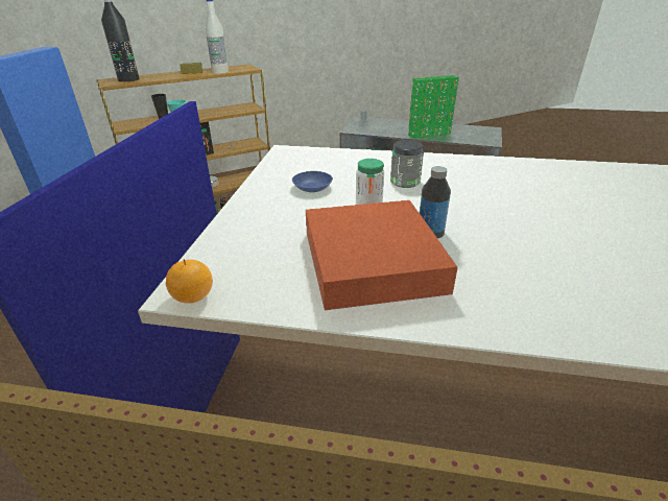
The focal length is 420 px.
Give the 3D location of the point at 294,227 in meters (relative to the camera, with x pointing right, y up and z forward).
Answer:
(-0.083, 0.050, 0.899)

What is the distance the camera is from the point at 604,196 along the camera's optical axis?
1.001 m

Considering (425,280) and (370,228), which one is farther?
(370,228)

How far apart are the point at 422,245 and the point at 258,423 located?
43.6 centimetres

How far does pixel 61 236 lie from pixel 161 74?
1.386 m

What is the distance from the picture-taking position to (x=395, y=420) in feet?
4.985

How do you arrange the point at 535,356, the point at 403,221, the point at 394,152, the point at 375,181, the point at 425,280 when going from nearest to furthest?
1. the point at 535,356
2. the point at 425,280
3. the point at 403,221
4. the point at 375,181
5. the point at 394,152

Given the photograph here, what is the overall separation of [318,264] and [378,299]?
0.111 m

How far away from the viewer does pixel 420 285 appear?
68.4cm

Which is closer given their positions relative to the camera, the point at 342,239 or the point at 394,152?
the point at 342,239

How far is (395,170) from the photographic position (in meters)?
1.037

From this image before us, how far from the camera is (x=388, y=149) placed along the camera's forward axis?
252.8 centimetres

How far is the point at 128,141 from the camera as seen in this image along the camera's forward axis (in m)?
0.998

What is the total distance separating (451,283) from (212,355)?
1142 mm

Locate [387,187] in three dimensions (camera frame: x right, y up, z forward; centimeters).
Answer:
(13.4, 15.7, 105.6)

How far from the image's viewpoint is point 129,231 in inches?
40.51

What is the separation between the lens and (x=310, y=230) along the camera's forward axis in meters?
0.777
